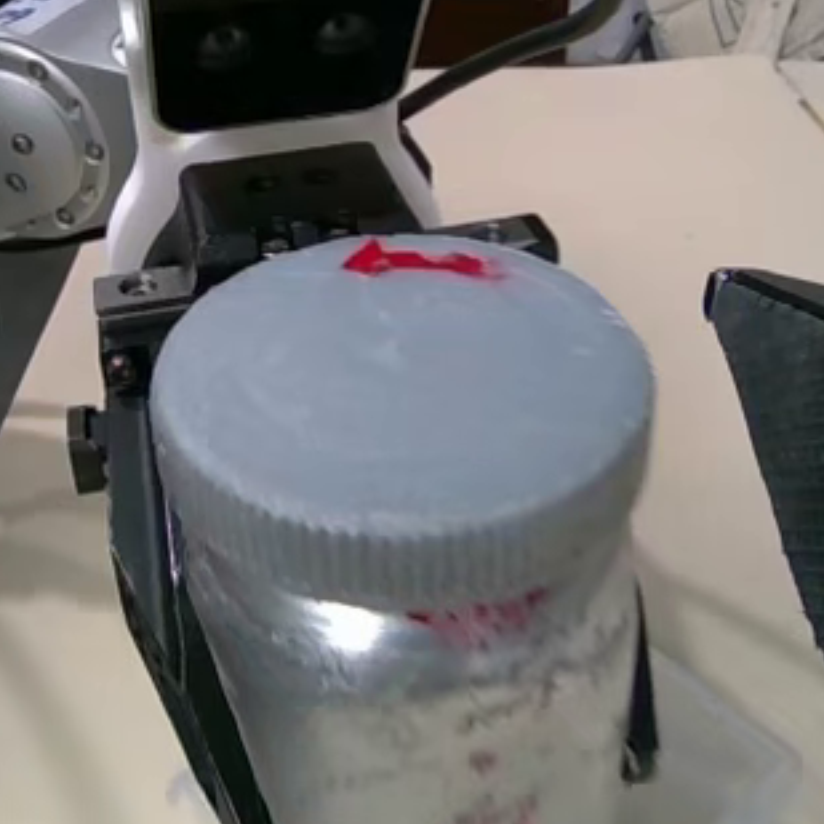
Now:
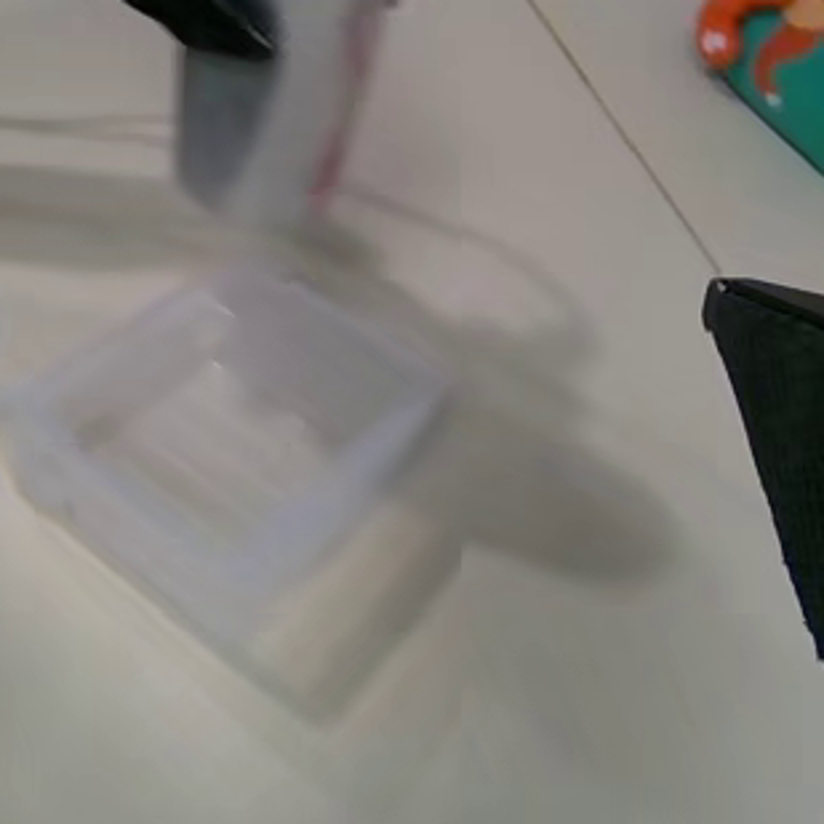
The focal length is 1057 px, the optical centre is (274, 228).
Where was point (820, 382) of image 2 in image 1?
on the gripper
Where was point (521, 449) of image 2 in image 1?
out of view
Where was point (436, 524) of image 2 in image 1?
out of view
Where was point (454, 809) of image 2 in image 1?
out of view
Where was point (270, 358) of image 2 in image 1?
hidden
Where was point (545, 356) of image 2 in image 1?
out of view
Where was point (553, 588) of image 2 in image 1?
out of view
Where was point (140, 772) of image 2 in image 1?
out of view
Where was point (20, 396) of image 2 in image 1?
hidden
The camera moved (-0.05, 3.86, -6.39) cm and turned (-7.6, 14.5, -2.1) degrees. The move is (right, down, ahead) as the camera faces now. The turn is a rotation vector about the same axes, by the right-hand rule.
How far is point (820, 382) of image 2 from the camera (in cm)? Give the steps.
In image 1: it moves with the camera, so can't triangulate
Depth by eye ~ 8.3 cm
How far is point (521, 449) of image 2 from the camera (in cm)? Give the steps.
In image 1: out of view, so can't triangulate
Depth by eye ~ 38.0 cm
